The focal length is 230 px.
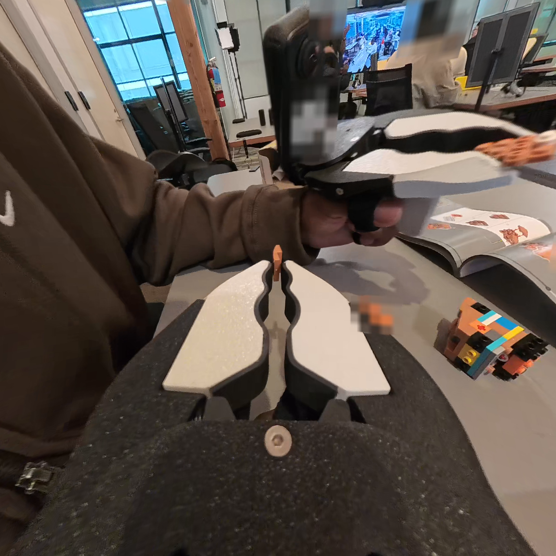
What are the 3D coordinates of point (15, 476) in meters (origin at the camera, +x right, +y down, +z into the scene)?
(-0.138, 0.105, 0.123)

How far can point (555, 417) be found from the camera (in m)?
0.142

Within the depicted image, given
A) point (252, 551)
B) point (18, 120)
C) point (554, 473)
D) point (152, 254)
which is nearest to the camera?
point (252, 551)

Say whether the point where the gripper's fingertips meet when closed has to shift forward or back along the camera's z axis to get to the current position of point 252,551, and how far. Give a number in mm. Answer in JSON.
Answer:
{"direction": "back", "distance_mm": 107}

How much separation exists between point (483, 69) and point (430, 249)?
1.930 meters

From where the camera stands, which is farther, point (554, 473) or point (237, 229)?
point (237, 229)

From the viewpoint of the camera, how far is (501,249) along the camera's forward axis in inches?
8.30

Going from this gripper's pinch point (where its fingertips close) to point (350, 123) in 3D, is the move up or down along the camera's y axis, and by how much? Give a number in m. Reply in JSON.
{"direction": "up", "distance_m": 0.128}

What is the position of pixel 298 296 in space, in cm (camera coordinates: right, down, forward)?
(0.9, 0.8, 9.9)

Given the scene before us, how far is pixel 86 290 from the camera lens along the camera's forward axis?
199 millimetres

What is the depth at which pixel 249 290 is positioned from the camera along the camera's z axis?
102 mm

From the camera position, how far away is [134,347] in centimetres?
24.5

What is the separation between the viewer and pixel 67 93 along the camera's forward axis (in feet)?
7.147

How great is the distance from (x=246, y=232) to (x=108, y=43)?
5595 millimetres

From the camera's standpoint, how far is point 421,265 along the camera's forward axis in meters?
0.261

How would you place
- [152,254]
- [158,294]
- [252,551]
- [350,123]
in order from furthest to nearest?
[158,294] → [152,254] → [350,123] → [252,551]

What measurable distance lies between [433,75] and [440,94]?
0.484 ft

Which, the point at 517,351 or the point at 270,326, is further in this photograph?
the point at 270,326

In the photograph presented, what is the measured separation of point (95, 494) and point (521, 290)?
1.030ft

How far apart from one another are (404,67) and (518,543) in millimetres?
2351

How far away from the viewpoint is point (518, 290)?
217 millimetres

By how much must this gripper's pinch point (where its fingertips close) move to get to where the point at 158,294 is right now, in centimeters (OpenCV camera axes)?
(-16.3, 3.1, 17.3)

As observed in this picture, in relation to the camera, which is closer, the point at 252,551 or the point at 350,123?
the point at 252,551

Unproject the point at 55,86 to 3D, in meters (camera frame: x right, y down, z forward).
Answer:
(-2.048, -1.760, 2.144)

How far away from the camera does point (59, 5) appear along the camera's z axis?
96.67 inches

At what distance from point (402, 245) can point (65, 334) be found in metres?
0.347

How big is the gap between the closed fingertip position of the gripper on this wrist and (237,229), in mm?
150
